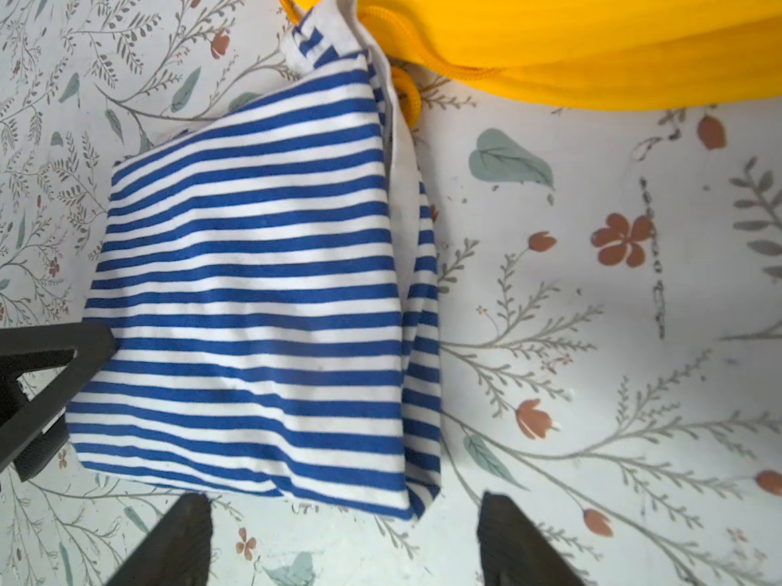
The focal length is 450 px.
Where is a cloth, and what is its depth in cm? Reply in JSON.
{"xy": [267, 385], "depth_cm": 17.0}
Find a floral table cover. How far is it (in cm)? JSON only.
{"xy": [715, 291], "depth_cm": 12.6}
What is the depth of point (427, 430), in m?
0.155
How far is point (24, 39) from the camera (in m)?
0.414
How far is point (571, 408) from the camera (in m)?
0.141
